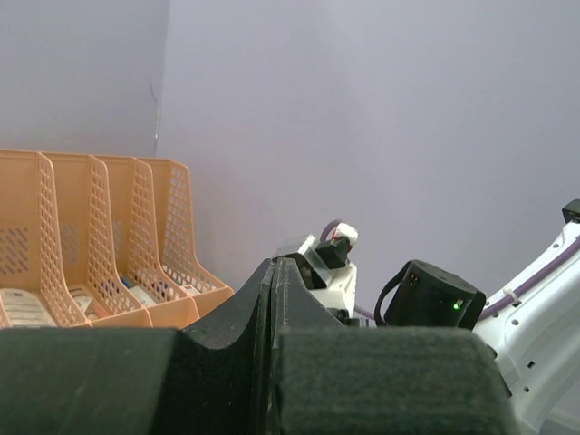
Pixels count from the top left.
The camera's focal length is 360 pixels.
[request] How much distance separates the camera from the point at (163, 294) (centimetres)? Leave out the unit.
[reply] 67
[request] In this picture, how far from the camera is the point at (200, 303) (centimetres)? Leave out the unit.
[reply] 62
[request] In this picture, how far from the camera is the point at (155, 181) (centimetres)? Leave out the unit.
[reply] 76
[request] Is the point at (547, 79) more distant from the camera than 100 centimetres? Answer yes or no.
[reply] No
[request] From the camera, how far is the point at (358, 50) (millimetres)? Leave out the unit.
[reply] 652
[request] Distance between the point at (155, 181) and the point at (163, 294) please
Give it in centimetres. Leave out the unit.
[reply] 24
